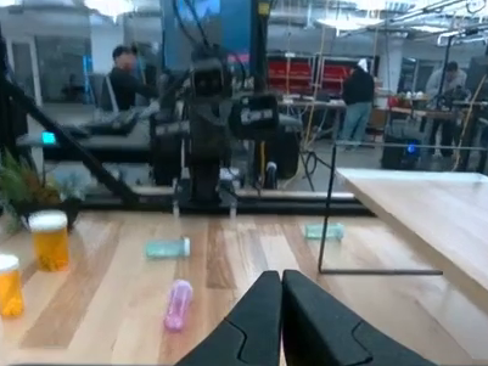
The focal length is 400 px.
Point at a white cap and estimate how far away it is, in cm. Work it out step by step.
Location: (50, 219)
Endpoints: (28, 221), (66, 221)
Size in the image = 66 − 28 = 38 px
Physical size ≈ 4.5 cm
Distance = focal length × physical size / size in the image = 400 × 4.5 / 38 = 47.4 cm
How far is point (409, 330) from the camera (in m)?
0.43
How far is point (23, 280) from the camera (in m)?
0.49
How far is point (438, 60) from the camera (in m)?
4.12
